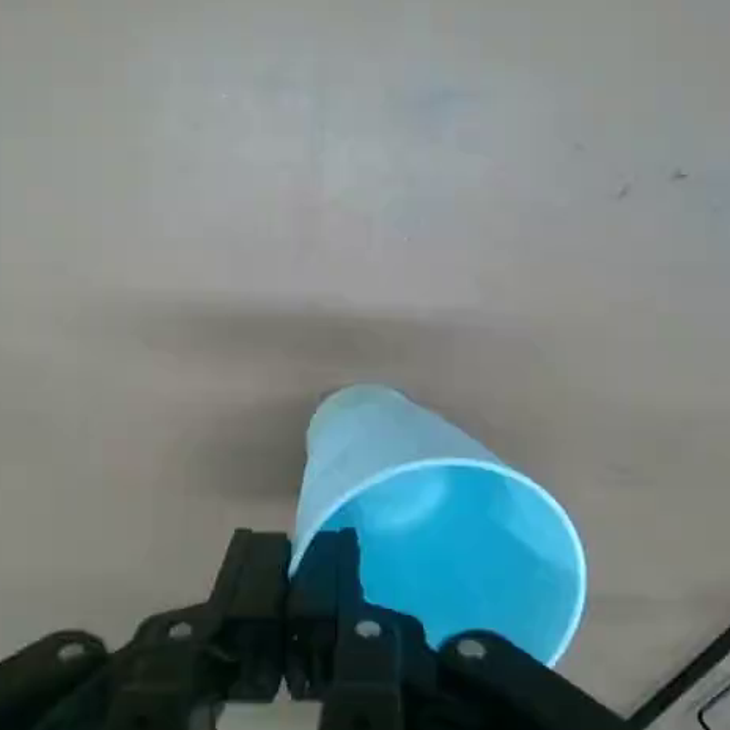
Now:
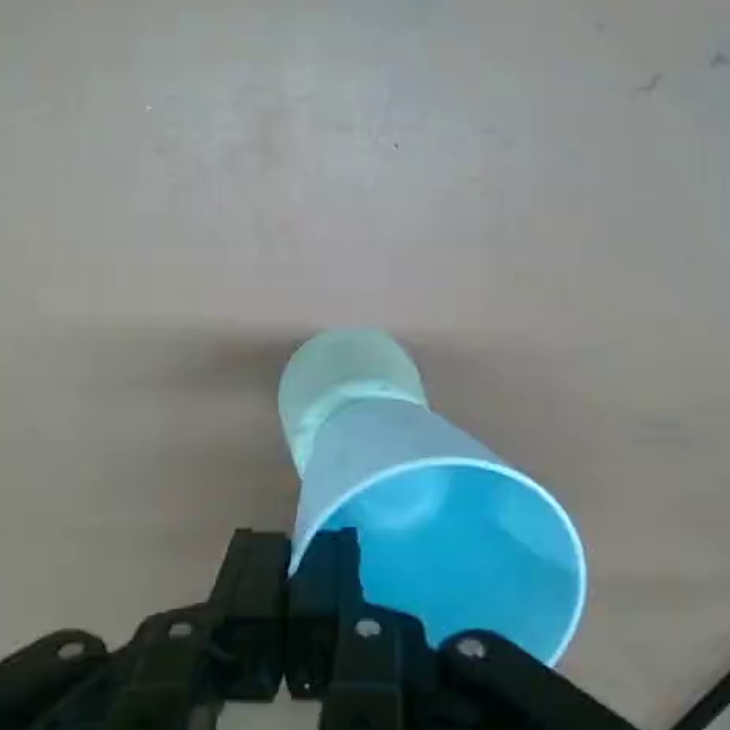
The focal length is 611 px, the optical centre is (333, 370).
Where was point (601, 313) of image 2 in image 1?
[576, 378]
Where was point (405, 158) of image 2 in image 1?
[416, 250]
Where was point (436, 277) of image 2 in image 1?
[439, 346]
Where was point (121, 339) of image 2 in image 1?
[182, 389]
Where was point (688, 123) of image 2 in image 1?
[652, 226]
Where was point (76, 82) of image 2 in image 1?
[153, 187]
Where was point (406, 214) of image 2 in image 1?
[416, 296]
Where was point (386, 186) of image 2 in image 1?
[400, 273]
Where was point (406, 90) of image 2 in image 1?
[419, 197]
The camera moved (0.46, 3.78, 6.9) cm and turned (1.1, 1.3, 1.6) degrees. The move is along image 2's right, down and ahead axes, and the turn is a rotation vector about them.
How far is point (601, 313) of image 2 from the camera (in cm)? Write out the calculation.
In image 1: (576, 378)
Lens distortion: small
Corrected for the turn = (576, 378) rotated by (-1.1, -1.3, -1.6) degrees = (560, 383)
Parallax in y = 383 - 313 = 70 px
Pixels from centre = 383 - 370 = 13 px
Depth = (focal length * move down - pixels from centre * move ahead) / parallax = (611 * 3.78 - 13 * 6.9) / 70 = (2309.58 - 89.7) / 70 = 2219.88 / 70 = 31.7 cm
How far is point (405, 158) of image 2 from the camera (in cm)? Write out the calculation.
In image 1: (416, 250)
Lens distortion: small
Corrected for the turn = (416, 250) rotated by (-1.1, -1.3, -1.6) degrees = (398, 260)
Parallax in y = 260 - 158 = 102 px
Pixels from centre = 260 - 370 = -110 px
Depth = (focal length * move down - pixels from centre * move ahead) / parallax = (611 * 3.78 - (-110) * 6.9) / 102 = (2309.58 - (-759)) / 102 = 3068.58 / 102 = 30.1 cm
